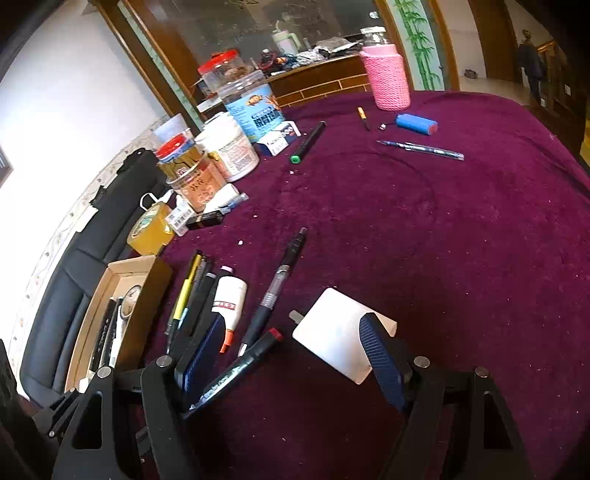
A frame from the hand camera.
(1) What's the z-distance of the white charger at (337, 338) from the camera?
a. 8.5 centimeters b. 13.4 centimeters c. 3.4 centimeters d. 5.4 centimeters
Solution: b
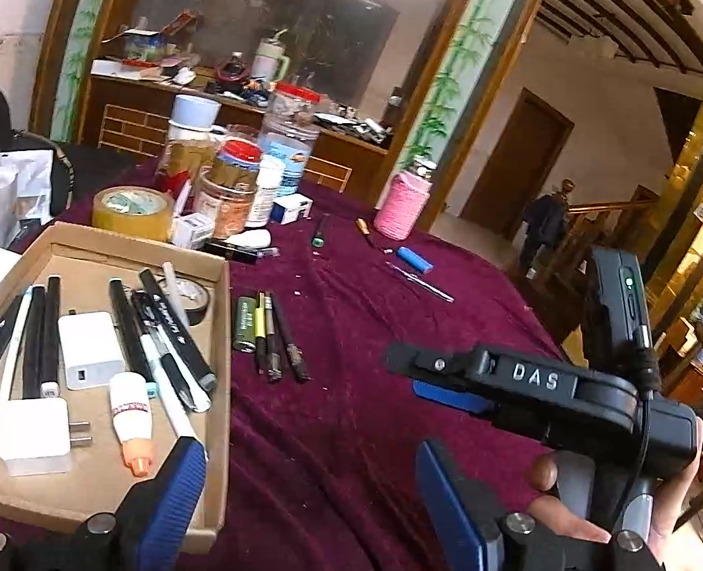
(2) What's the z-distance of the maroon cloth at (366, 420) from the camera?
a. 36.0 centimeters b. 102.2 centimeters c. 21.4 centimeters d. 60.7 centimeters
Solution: a
